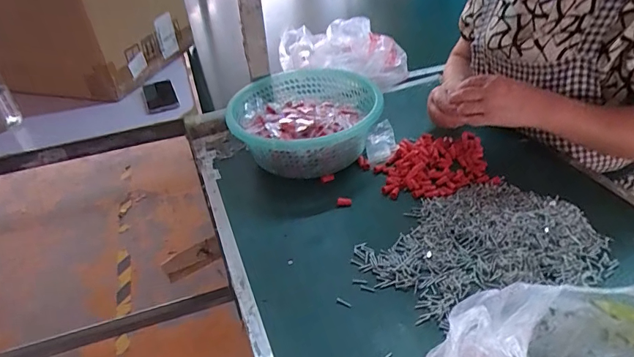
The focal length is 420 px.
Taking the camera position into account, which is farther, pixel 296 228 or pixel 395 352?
pixel 296 228

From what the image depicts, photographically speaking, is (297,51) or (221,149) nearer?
(221,149)

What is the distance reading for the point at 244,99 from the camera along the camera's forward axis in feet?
2.70

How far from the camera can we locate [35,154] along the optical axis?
0.88 meters

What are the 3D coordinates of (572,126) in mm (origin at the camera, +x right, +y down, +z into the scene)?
(364, -74, 605)

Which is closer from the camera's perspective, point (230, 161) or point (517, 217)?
point (517, 217)

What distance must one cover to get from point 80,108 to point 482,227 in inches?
37.81

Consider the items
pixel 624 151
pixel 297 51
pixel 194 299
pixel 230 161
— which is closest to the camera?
pixel 624 151

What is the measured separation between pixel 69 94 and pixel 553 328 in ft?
3.68

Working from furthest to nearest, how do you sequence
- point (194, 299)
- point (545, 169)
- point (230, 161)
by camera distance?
point (194, 299), point (230, 161), point (545, 169)

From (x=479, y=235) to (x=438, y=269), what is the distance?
3.37 inches

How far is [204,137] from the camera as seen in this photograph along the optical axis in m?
0.90

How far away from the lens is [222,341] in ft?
4.41

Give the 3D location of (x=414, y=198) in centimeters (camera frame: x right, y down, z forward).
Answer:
(15.6, 3.2, 68.0)

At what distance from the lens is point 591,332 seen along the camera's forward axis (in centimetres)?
42.8

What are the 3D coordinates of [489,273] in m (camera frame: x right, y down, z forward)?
(0.227, 0.125, 0.560)

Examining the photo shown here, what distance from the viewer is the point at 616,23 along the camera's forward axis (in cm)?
62.0

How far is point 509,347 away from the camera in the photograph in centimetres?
37.2

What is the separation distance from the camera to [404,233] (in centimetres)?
61.9

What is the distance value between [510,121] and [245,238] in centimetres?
43.9

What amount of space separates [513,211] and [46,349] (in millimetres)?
1315

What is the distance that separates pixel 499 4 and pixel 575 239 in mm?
456

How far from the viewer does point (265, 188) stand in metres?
0.74
